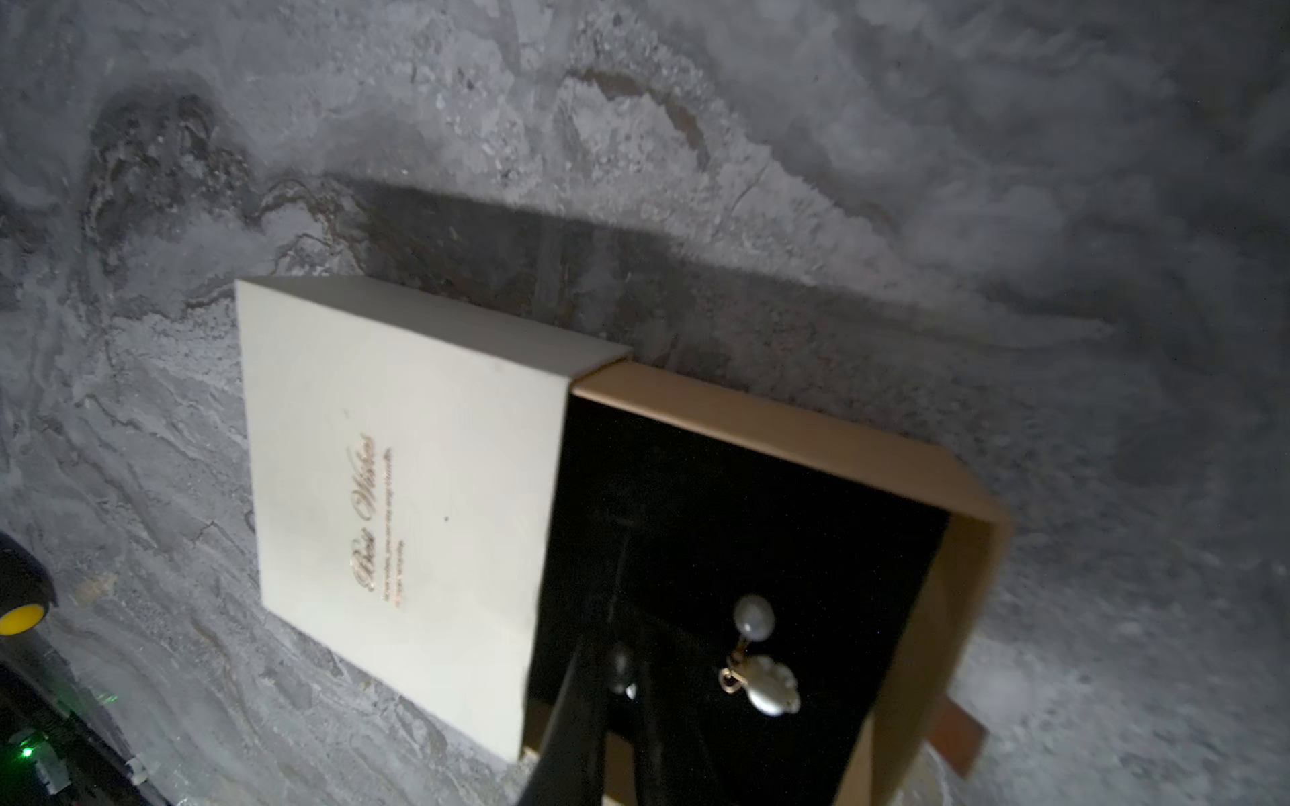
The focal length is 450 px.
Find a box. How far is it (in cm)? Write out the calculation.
Location: (494, 479)
Edge pixels: (252, 469), (959, 657)
Apparent size = sqrt((959 - 252)^2 + (657 - 469)^2) = 732 px
True size ≈ 16.0 cm
Depth = focal length * true size / apparent size = 450 * 16.0 / 732 = 9.8 cm
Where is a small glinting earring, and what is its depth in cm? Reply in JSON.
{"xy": [777, 703], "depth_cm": 9.3}
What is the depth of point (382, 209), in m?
0.13
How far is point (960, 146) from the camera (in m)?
0.08
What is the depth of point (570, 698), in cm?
7.3
